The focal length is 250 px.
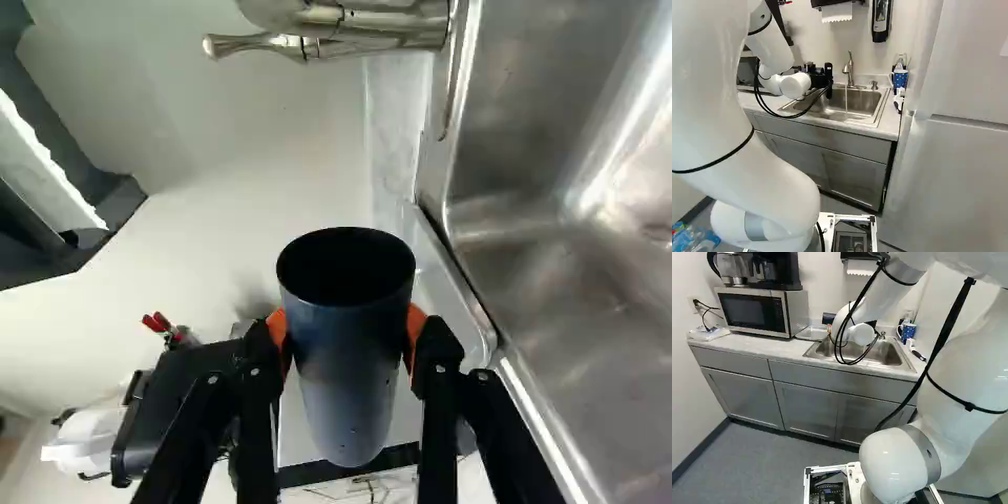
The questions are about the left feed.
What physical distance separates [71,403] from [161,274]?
3.313 feet

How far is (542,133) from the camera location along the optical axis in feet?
1.02

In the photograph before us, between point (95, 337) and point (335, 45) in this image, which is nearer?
point (335, 45)

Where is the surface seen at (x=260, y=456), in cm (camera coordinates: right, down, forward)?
(-3.0, 6.9, 8.8)

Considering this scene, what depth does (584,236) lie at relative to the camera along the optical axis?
13.29 inches

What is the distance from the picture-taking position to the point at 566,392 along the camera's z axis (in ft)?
0.70

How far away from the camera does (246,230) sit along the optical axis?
56.1 cm

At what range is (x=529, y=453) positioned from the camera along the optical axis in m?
0.09

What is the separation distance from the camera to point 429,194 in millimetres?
433

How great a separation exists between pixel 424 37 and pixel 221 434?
0.39 m

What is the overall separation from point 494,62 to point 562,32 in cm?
6.7

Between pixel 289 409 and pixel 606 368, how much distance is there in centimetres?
43.7

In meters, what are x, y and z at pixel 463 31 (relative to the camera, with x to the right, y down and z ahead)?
(0.124, -0.243, 0.256)

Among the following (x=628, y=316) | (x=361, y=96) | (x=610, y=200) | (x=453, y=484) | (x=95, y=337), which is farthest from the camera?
(x=95, y=337)

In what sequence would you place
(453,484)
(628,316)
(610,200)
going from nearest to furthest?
1. (453,484)
2. (628,316)
3. (610,200)

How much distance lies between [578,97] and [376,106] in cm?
25.9

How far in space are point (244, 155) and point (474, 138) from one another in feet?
1.22

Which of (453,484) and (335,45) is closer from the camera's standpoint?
(453,484)

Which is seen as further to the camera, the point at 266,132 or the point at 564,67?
the point at 266,132

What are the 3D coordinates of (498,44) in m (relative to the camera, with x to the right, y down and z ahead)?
(0.159, -0.226, 0.253)

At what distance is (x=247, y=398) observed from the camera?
110mm

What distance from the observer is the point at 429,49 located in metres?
0.29

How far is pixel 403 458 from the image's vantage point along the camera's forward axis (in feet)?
1.25
